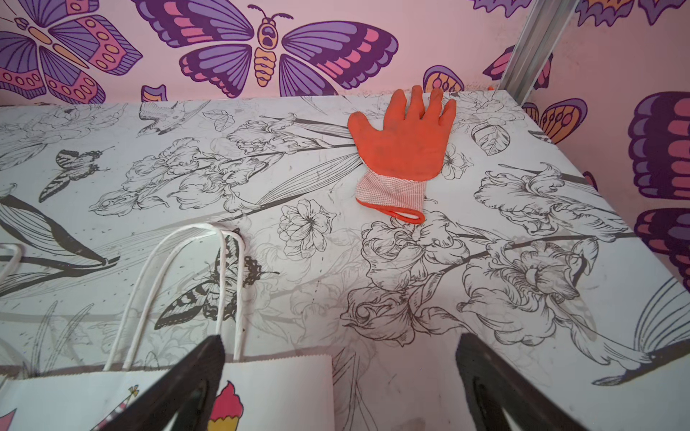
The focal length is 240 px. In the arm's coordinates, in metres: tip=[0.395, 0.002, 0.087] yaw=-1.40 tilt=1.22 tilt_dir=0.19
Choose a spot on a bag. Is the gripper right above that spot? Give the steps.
Bag: at (276, 394)
Where the gripper would land: (344, 388)
Offset right in the image: about -0.041 m
Offset up in the image: about -0.003 m
Image right, in the arm's axes = (cos(yaw), sin(yaw)) = (cos(-1.40), sin(-1.40)) = (0.170, -0.985)
Image up, in the arm's axes = (-sin(yaw), cos(yaw)) = (0.985, 0.170)
Move = offset right * image right + offset up * image up = -0.041 * (0.170, -0.985) + (-0.003) * (0.985, 0.170) = (-0.010, 0.040) m
New position = tip + move = (0.395, 0.002) + (-0.010, 0.040) = (0.385, 0.042) m
Distance to move = sqrt((-0.010)^2 + 0.040^2) = 0.041 m
Lined up (within 0.02 m)? 0.041 >= 0.02, so no
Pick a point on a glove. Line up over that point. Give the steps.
Glove: at (401, 151)
Where the gripper would land: (344, 388)
Offset right in the image: about 0.065 m
Offset up in the image: about 0.206 m
Image right, in the arm's axes = (cos(yaw), sin(yaw)) = (cos(-1.40), sin(-1.40)) = (0.170, -0.985)
Image up, in the arm's axes = (-sin(yaw), cos(yaw)) = (0.985, 0.170)
Move = offset right * image right + offset up * image up = 0.065 * (0.170, -0.985) + 0.206 * (0.985, 0.170) = (0.214, -0.029) m
New position = tip + move = (0.395, 0.002) + (0.214, -0.029) = (0.609, -0.027) m
Distance to move = sqrt(0.214^2 + (-0.029)^2) = 0.216 m
Lined up before moving (within 0.02 m)? 0.216 >= 0.02, so no
